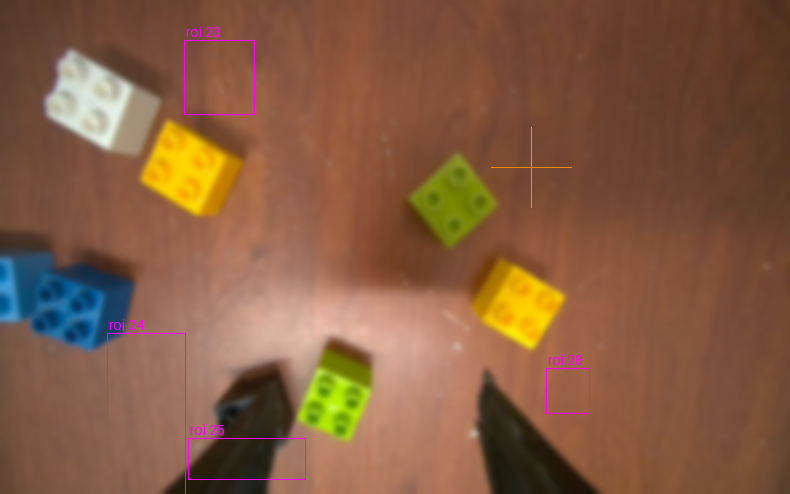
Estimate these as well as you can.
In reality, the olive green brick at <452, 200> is 32 mm wide.
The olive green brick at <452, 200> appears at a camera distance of 137 mm.
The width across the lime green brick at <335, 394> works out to 30 mm.
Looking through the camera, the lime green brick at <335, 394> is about 147 mm away.
